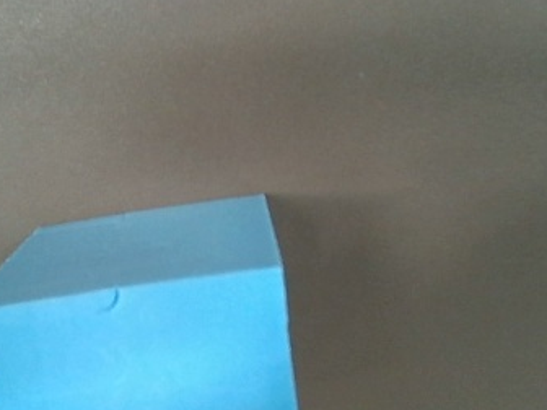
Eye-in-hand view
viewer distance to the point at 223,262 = 121 millimetres.
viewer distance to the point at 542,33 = 166 millimetres.
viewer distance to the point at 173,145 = 164 millimetres.
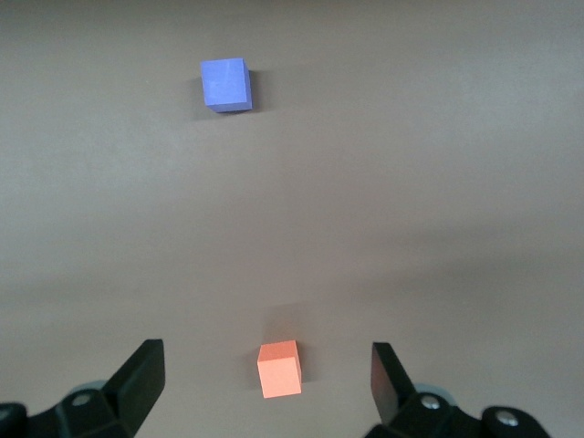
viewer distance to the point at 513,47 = 536 millimetres.
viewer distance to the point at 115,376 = 120 millimetres.
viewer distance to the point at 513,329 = 602 millimetres.
